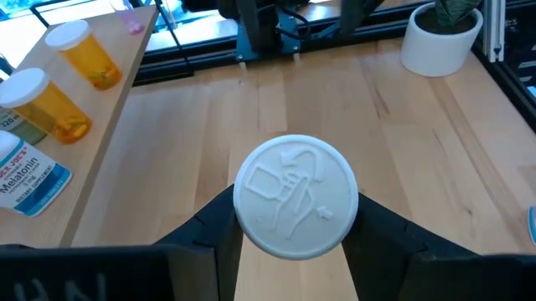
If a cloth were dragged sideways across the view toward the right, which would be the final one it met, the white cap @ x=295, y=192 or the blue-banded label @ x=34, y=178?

the white cap

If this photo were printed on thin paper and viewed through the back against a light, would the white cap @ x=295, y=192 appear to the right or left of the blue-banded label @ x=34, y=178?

left

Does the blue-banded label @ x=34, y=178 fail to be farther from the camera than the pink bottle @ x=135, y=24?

yes

